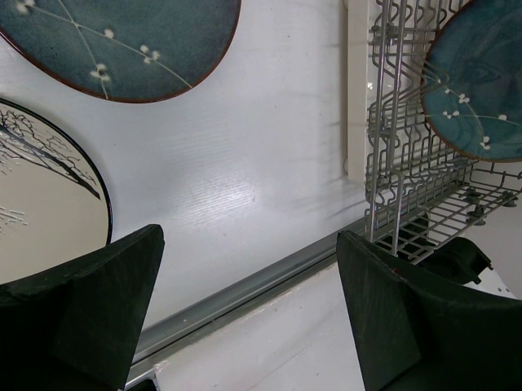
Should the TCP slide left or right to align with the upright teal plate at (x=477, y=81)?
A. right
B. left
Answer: A. right
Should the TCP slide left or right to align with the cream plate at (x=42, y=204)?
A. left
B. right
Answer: A. left
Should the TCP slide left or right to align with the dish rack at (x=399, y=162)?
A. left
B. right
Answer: B. right
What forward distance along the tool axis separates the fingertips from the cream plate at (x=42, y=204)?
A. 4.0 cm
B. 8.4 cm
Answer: B. 8.4 cm
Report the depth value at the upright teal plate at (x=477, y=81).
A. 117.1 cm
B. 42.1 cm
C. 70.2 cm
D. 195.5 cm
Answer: B. 42.1 cm
